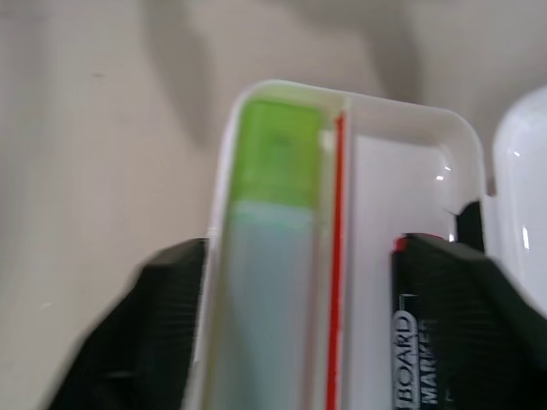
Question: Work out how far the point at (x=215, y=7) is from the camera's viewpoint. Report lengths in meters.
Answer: about 0.161 m

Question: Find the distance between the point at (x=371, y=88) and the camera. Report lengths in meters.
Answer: about 0.155 m

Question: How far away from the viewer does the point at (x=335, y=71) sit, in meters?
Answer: about 0.156 m

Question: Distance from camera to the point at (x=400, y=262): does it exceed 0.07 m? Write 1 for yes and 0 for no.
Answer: 1

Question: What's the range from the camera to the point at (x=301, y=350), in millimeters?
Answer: about 118 mm

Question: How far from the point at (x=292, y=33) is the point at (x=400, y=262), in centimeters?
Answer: about 10.2 cm

